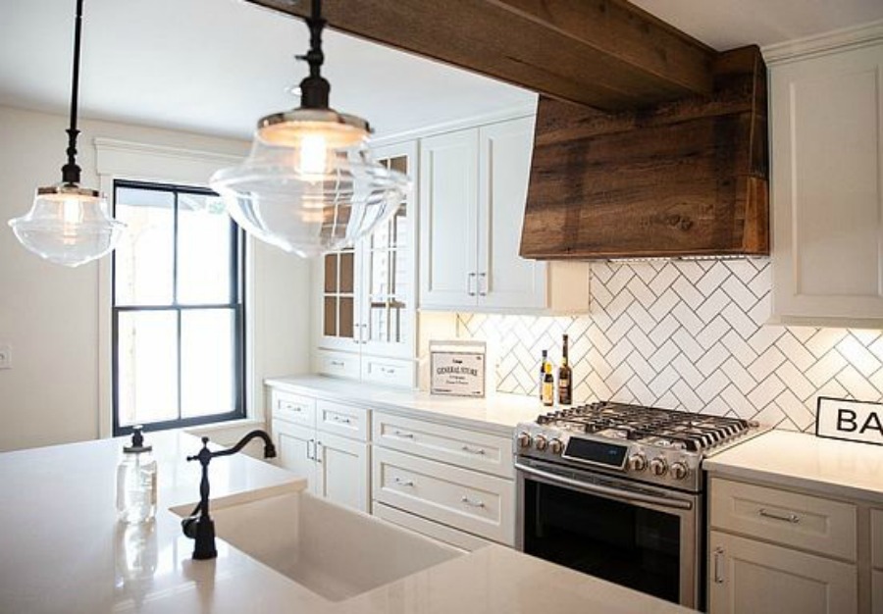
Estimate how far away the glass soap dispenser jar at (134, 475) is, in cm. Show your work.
Endpoints: (136, 426), (136, 524)
True span ≈ 26.3 cm
Span in the image = 524 - 426 = 98 px
Focal length ≈ 710 px
Distance from the camera = focal length * true span / span in the image = 710 * 26.3 / 98 = 190.5 cm
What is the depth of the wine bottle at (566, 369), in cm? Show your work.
Endpoints: (565, 334), (565, 405)
True span ≈ 35.2 cm
Span in the image = 405 - 334 = 71 px
Distance from the camera = focal length * true span / span in the image = 710 * 35.2 / 71 = 352.0 cm
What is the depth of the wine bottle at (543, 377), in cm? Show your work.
Endpoints: (547, 350), (541, 402)
True span ≈ 26.8 cm
Span in the image = sqrt((547 - 541)^2 + (402 - 350)^2) = 52 px
Distance from the camera = focal length * true span / span in the image = 710 * 26.8 / 52 = 365.9 cm
